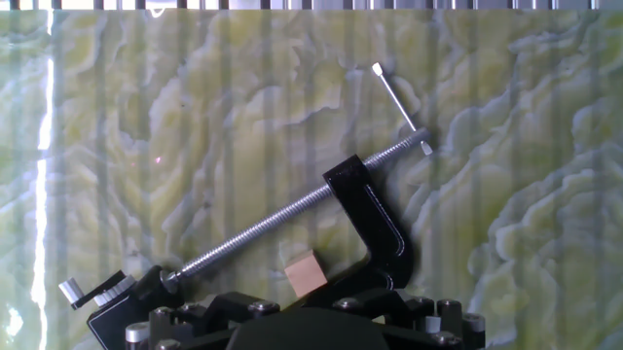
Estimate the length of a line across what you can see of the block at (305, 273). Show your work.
Actual span ≈ 3.0 cm
Edges: (290, 281), (319, 266)
Span in the image = sqrt((319 - 290)^2 + (281 - 266)^2) = 33 px
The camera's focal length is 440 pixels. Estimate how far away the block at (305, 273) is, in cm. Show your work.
Depth = focal length * actual span / span in the image = 440 * 3.0 / 33 = 40.0 cm
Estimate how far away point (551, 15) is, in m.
0.410
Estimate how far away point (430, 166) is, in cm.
40.7
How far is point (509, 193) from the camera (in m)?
0.408
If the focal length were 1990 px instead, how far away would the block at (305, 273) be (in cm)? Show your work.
Depth = focal length * actual span / span in the image = 1990 * 3.0 / 33 = 180.9 cm
